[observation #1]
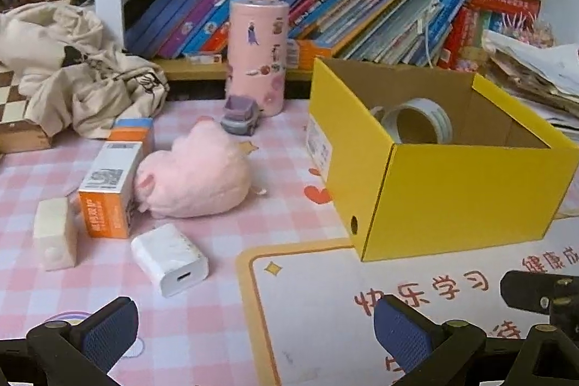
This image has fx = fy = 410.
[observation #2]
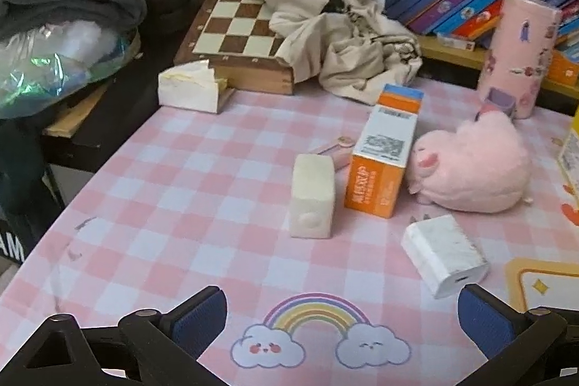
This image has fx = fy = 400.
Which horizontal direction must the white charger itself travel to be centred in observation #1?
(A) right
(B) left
(A)
